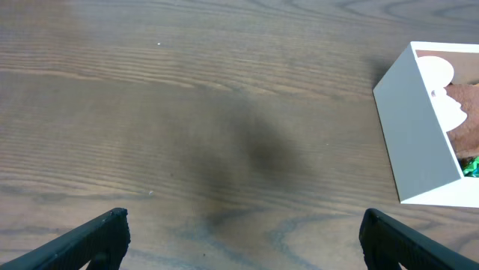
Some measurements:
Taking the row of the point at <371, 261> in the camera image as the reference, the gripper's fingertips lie above it.
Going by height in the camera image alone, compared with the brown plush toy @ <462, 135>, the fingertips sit lower.
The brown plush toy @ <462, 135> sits 13.0 in from the gripper's fingertips.
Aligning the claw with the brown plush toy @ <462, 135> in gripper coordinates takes 10.4 in right and 2.1 in down.
